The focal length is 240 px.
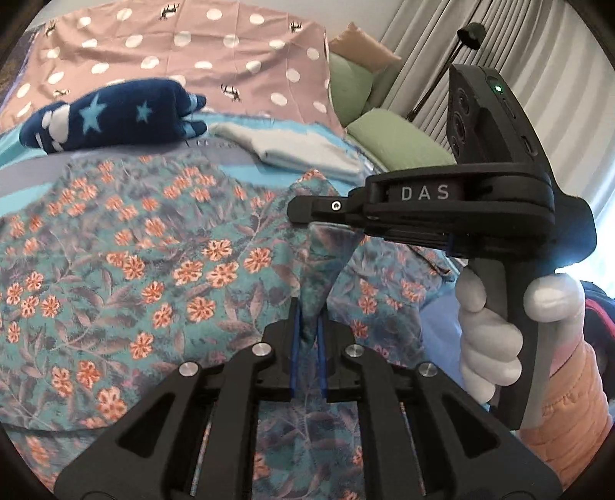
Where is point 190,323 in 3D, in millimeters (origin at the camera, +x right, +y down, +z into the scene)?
(-75, 50, 132)

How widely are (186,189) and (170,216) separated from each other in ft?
0.14

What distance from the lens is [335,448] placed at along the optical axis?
0.11m

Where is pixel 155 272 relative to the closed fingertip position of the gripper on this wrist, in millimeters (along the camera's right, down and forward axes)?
(-111, -15, 15)

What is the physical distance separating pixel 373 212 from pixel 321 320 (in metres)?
0.05

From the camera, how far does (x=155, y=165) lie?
0.22 meters

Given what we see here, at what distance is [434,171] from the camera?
0.07 meters

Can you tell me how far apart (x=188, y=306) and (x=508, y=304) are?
18.2cm

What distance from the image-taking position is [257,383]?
0.208 feet

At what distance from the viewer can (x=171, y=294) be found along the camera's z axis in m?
0.14

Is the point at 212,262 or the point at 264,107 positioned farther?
the point at 264,107

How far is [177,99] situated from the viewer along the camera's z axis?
240 mm

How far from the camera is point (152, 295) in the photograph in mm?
135

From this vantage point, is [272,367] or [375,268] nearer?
[272,367]

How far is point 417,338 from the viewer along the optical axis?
0.19 meters

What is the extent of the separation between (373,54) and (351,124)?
1.549ft

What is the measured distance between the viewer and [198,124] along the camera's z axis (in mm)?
359

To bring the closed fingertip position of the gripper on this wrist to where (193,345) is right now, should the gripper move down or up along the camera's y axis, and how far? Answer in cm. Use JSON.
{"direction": "down", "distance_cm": 2.7}

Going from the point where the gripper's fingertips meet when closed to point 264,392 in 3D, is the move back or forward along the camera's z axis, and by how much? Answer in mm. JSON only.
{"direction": "back", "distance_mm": 67}

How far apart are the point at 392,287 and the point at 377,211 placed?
0.16 m

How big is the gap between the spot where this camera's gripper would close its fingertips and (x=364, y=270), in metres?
0.12

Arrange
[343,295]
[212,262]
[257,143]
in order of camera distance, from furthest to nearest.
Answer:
[257,143]
[343,295]
[212,262]

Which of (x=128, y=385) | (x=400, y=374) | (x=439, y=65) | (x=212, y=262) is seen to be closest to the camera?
(x=400, y=374)

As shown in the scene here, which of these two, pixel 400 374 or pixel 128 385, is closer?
pixel 400 374

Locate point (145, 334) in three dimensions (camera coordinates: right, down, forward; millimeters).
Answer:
(-102, 56, 116)

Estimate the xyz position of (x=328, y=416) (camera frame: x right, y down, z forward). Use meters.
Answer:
(0.013, 0.112, 0.125)

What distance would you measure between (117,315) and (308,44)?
1.23m
